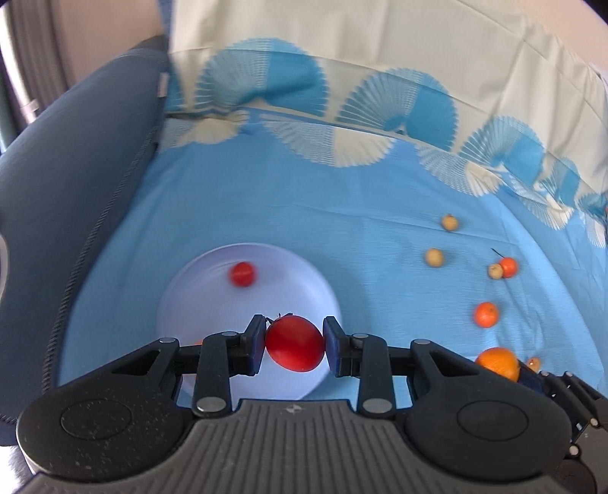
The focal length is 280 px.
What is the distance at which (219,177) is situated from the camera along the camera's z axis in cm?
42.9

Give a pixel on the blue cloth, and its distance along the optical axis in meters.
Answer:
(304,197), 0.428 meters

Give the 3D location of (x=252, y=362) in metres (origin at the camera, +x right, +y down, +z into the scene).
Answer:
(-0.017, 0.041, 0.100)

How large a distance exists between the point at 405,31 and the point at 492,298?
0.50 metres

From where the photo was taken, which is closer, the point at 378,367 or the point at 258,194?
the point at 378,367

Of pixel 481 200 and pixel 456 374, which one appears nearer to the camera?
pixel 456 374

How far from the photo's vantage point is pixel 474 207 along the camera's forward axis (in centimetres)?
47.0

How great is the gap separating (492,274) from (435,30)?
1.526 feet

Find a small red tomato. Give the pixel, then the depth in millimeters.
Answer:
(242, 274), 320 millimeters

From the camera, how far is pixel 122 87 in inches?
13.62

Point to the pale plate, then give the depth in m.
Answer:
(182, 281), 0.309 m

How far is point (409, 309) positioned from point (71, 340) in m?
0.42

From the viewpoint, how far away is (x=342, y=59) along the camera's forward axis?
0.43 meters

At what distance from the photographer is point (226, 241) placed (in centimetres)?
36.8

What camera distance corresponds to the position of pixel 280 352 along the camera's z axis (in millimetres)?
134

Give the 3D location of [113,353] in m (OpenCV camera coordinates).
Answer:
(-0.208, 0.112, 0.257)

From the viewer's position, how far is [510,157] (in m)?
0.52

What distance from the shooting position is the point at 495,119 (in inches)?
18.58

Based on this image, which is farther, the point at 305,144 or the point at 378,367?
the point at 305,144

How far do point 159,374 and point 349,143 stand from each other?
1.697ft
